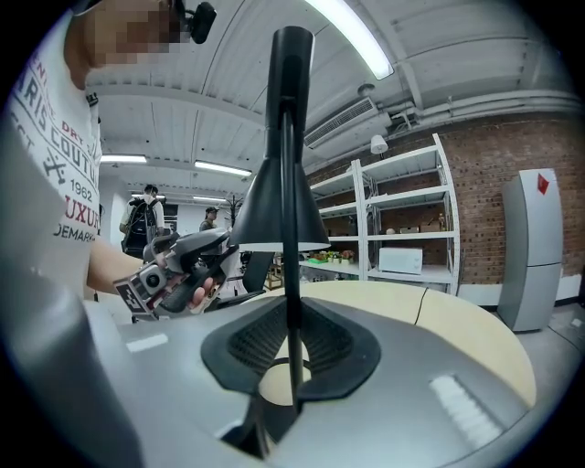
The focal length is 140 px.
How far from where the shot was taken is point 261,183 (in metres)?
0.122

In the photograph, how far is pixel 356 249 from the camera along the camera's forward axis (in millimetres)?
2185

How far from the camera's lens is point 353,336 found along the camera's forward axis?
0.066m

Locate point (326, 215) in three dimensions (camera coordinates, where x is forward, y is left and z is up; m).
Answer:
(2.343, -0.556, 0.295)

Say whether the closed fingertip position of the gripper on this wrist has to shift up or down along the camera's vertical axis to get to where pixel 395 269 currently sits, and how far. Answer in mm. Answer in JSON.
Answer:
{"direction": "down", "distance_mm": 322}

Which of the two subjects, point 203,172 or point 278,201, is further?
point 203,172

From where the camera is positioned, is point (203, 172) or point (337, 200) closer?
point (337, 200)

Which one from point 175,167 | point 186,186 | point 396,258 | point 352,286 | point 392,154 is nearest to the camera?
point 352,286

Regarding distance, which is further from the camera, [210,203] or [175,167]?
[210,203]

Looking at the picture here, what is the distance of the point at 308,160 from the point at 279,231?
329.5cm

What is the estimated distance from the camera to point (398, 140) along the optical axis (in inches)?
61.77

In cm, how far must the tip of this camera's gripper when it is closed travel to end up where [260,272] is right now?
100.3

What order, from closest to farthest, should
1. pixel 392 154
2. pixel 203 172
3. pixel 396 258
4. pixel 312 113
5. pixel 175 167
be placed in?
pixel 396 258, pixel 312 113, pixel 392 154, pixel 175 167, pixel 203 172

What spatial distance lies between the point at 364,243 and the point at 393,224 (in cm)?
73.0

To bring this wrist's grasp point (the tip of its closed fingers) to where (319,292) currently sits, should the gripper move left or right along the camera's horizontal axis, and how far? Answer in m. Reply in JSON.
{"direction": "right", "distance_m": 0.135}

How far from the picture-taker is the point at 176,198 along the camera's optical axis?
4142 mm

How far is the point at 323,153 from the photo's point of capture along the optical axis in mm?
2282

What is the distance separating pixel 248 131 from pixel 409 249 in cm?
282.7

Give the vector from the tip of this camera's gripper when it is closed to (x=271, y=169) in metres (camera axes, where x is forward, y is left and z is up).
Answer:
(0.017, 0.016, 0.113)

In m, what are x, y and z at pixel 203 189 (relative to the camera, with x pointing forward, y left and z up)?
(4.380, 3.340, 1.558)

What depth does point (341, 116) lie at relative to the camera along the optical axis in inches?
58.48

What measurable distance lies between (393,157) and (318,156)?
1858 mm

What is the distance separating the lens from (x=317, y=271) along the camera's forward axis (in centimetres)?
244.0

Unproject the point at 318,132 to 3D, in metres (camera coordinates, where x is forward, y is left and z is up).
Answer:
(1.822, -0.364, 1.536)

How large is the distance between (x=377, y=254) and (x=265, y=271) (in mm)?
1594

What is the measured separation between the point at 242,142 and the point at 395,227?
9.740 ft

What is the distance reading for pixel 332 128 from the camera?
5.526ft
